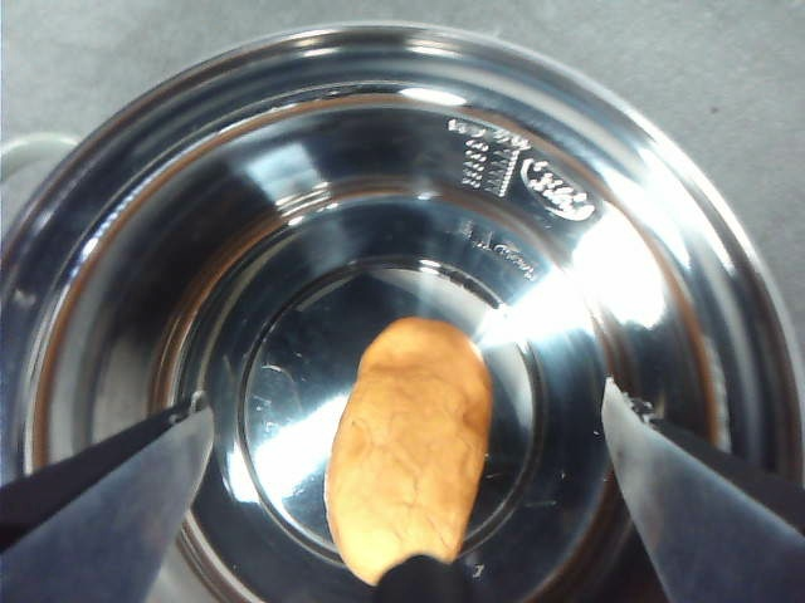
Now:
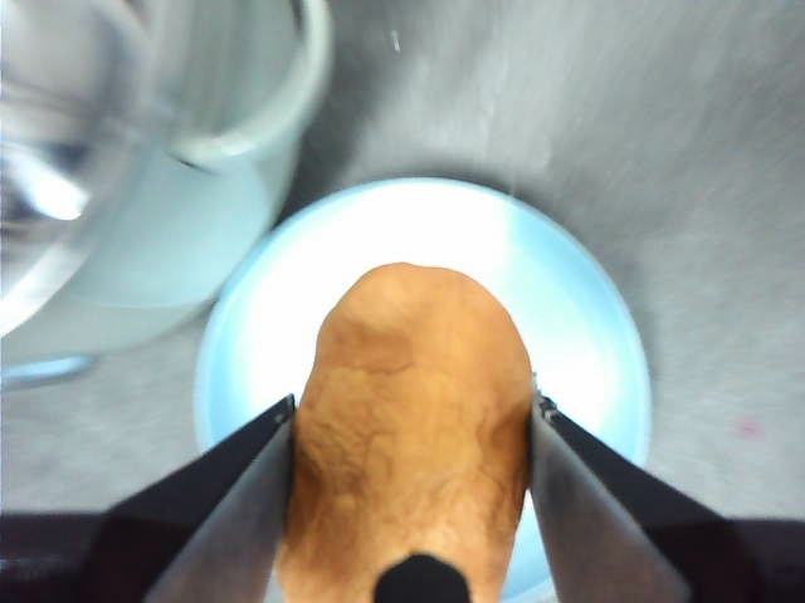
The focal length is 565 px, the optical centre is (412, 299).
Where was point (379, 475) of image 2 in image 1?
moved
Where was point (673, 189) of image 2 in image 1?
out of view
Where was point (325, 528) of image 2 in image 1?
moved
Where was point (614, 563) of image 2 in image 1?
on the gripper
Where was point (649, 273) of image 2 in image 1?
out of view
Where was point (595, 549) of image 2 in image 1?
on the gripper
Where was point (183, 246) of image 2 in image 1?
out of view
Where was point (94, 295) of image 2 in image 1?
out of view
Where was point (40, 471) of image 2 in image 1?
out of view
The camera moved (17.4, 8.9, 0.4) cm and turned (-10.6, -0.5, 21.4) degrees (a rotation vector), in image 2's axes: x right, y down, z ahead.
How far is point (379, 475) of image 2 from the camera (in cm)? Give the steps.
Match in image 1: it moved, so can't triangulate
Depth ≈ 9.8 cm
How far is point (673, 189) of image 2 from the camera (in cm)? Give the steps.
Match in image 1: out of view, so can't triangulate
Depth ≈ 26.7 cm
